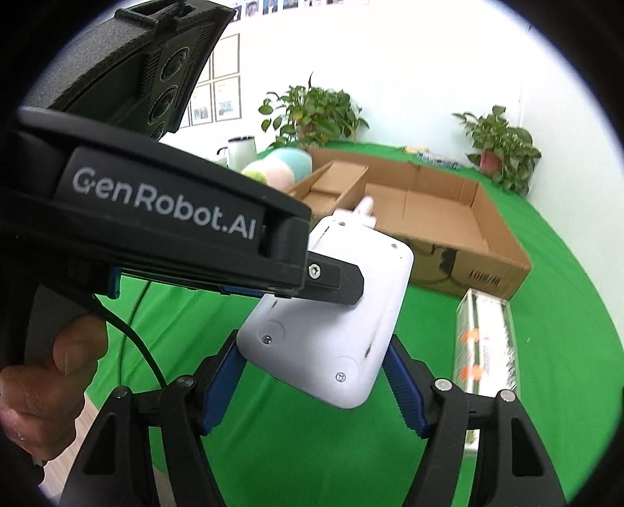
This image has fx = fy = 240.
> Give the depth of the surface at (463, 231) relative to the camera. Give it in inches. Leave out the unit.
14.6
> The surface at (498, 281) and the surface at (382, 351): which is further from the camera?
surface at (498, 281)
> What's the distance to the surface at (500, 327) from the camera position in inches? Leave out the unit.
7.0
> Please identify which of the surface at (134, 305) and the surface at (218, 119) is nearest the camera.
surface at (134, 305)
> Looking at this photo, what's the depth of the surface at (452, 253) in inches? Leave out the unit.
8.8
